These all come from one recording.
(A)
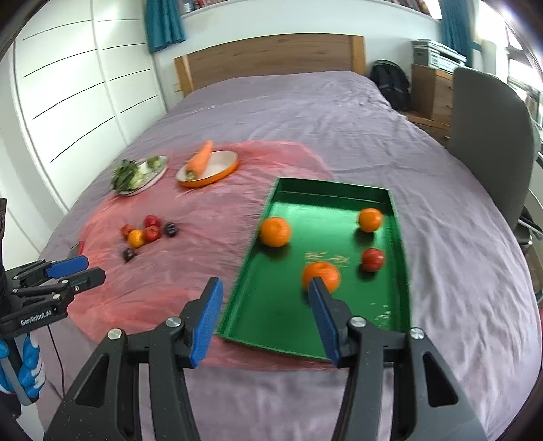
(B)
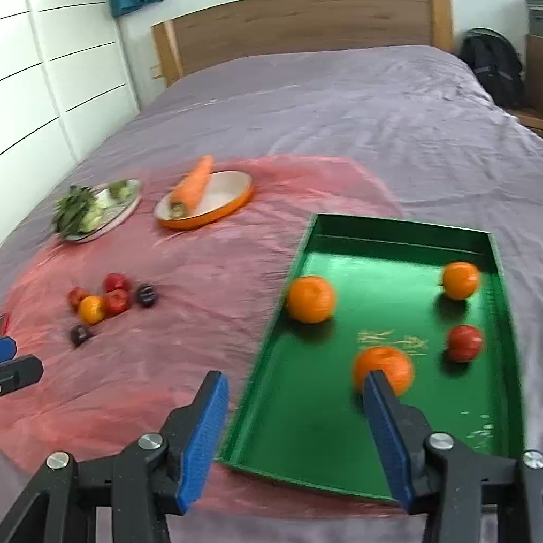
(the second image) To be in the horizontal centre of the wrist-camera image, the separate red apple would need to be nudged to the left.
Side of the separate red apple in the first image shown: right.
